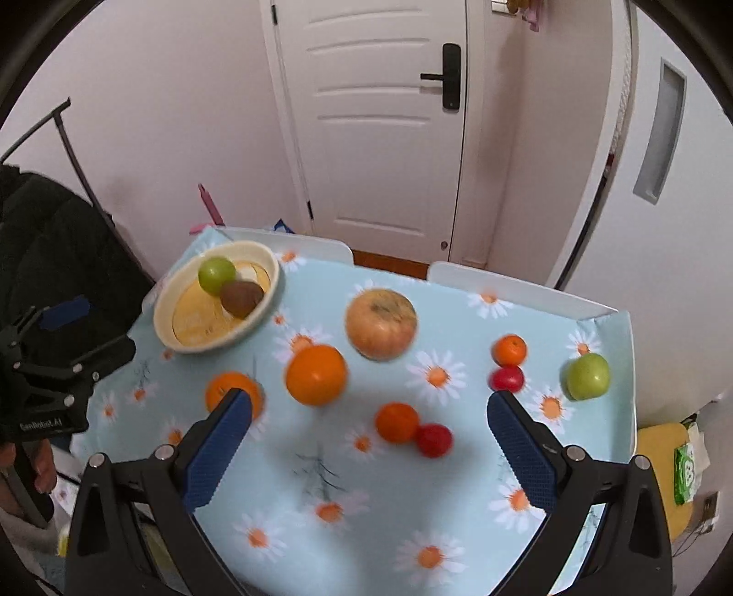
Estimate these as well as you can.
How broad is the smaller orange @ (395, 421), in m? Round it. 0.04
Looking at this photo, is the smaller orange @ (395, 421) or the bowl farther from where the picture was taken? bowl
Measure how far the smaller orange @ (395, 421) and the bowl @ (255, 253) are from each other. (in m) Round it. 0.31
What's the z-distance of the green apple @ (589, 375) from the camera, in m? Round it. 0.21
